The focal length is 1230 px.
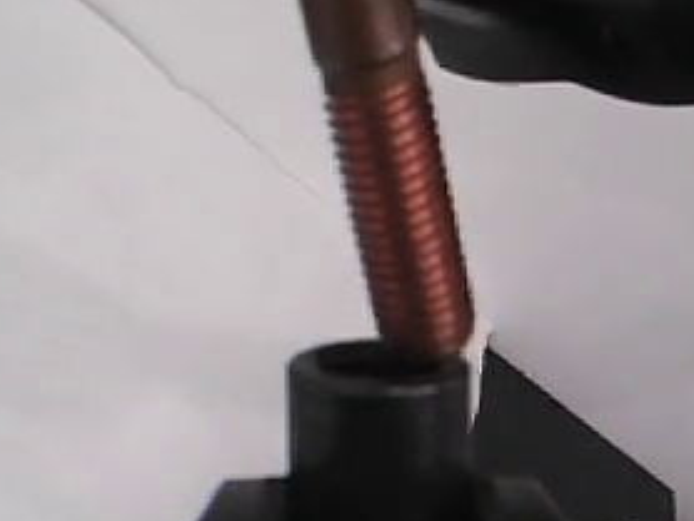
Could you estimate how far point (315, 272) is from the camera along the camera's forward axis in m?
0.761

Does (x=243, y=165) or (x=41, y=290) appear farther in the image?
(x=243, y=165)

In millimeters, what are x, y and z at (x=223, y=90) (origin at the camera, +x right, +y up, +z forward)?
(-82, 112, 814)

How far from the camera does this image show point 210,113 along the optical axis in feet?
2.700

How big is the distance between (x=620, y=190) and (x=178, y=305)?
29.2 cm

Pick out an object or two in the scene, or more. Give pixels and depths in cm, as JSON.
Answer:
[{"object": "short black cylindrical sleeve", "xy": [378, 444], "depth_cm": 10.5}]

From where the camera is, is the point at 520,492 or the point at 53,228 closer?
the point at 520,492

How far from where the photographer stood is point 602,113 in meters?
0.753

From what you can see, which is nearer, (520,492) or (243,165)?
(520,492)

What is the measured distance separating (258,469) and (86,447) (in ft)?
0.310

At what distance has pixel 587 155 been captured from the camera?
765 millimetres

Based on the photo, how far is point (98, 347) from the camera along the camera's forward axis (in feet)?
1.955

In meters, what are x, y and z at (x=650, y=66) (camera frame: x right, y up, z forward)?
(0.038, 0.024, 0.153)

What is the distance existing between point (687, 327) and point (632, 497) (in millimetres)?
121

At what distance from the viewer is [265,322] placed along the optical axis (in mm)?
693

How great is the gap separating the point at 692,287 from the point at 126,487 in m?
0.407

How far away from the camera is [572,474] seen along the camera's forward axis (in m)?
0.797

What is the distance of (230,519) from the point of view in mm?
105
